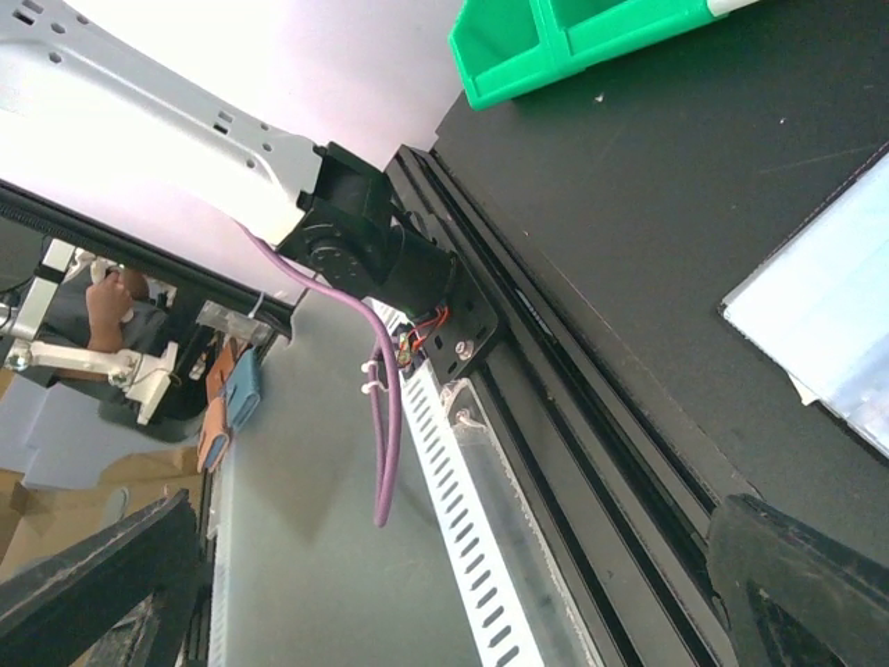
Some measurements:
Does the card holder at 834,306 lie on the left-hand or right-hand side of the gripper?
For the card holder at 834,306, it's right.

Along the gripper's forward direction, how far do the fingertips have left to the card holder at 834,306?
Approximately 5 in.

